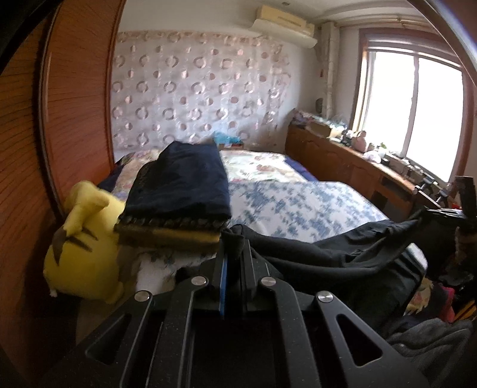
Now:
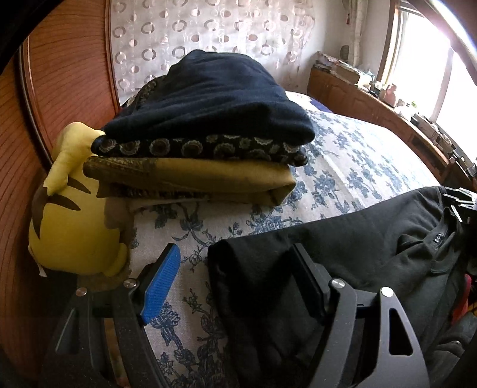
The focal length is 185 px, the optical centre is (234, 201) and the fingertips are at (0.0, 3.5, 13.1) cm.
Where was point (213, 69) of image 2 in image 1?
[184, 168]
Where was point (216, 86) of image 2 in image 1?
[183, 184]
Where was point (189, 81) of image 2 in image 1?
[168, 179]
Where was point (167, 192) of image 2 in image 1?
[157, 245]
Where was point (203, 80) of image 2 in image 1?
[176, 178]
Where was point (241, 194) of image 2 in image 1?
[195, 246]
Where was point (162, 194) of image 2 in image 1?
[154, 245]
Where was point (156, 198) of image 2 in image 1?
[150, 247]
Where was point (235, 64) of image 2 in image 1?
[199, 161]
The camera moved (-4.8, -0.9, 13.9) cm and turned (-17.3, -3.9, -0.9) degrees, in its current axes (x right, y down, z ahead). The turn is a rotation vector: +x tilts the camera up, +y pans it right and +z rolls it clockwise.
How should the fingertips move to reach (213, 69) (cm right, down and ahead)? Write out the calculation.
In image 1: (184, 168)
Lens distortion: too large to triangulate
Estimated depth ≈ 18.0 cm
Right of the camera ≈ -2.5 cm
Down from the camera ≈ -15.6 cm
Offset = (right, down, depth) - fingertips = (-2.5, -15.6, 18.0) - (0.0, 3.5, 13.1) = (-2.5, -19.1, 4.9) cm
If I closed now, would that point be between the fingertips? no
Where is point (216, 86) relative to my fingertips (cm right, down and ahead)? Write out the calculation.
In image 1: (183, 184)
Lens distortion: too large to triangulate
Estimated depth ≈ 16.0 cm
Right of the camera ≈ -1.9 cm
Down from the camera ≈ -11.5 cm
Offset = (right, down, depth) - fingertips = (-1.9, -11.5, 16.0) - (0.0, 3.5, 13.1) = (-1.9, -15.0, 2.9) cm
If I closed now, would that point be between the fingertips? no
